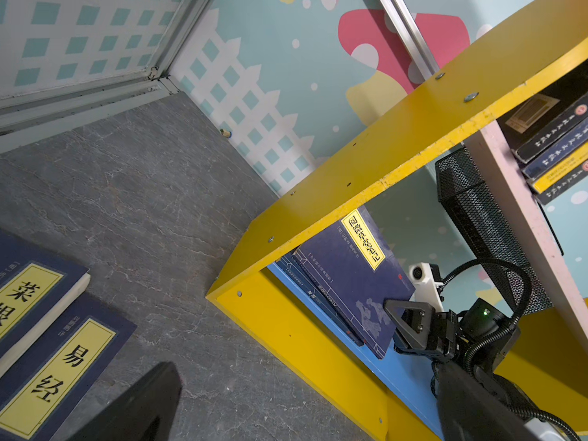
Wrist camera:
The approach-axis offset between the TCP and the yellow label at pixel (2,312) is 113 mm.
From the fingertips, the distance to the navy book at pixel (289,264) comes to 253 mm.
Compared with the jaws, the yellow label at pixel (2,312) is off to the left.
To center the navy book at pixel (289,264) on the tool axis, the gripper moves 18 mm to the left and 107 mm down.
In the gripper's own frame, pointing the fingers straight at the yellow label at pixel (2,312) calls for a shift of 257 mm to the left and 73 mm down.
